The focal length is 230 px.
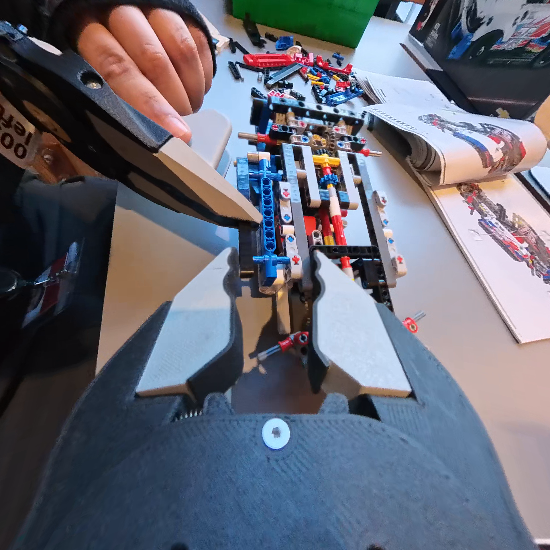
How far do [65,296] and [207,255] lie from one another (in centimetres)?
12.0

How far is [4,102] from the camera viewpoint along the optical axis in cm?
13.6

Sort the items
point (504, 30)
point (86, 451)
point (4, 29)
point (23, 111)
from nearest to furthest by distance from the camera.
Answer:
point (86, 451), point (4, 29), point (23, 111), point (504, 30)

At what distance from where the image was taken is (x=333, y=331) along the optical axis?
8.0 cm

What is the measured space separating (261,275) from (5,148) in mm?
174

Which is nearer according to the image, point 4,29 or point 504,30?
point 4,29

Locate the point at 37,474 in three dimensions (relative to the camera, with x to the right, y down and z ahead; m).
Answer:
(-0.197, 0.165, 0.192)

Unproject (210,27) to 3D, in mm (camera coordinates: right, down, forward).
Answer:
(-108, -415, 388)

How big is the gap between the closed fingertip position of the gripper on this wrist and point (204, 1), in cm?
62.5

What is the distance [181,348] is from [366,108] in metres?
0.430

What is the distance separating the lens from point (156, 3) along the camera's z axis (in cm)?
13.5

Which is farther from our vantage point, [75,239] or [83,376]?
[75,239]

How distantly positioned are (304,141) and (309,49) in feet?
1.431

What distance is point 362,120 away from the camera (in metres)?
0.194

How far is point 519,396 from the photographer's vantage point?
201 mm

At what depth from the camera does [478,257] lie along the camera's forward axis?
0.270 metres

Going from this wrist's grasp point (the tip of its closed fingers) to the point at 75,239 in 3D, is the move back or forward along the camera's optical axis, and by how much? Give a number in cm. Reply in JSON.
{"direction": "forward", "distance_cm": 13.4}

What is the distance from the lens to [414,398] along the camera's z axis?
0.199ft

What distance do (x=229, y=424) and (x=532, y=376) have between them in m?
0.303

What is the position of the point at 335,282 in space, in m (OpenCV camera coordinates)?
(0.027, 0.003, 0.105)

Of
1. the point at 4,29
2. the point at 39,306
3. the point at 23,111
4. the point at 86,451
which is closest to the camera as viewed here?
the point at 86,451

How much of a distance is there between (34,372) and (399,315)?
345mm

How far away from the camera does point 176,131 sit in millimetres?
129

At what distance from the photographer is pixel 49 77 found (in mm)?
106

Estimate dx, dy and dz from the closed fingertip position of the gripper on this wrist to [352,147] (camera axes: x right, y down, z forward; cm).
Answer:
(6.5, -9.2, 3.9)

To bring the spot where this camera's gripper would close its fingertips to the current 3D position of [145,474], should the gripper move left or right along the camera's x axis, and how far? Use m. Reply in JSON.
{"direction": "left", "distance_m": 0.024}

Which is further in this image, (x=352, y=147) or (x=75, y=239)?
(x=75, y=239)
